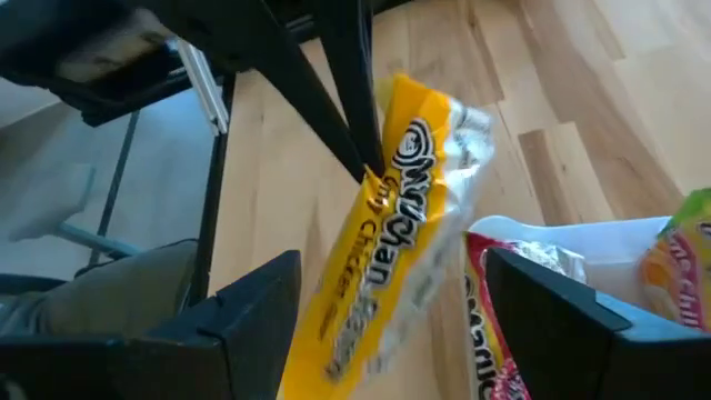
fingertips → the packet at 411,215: 0.015 m
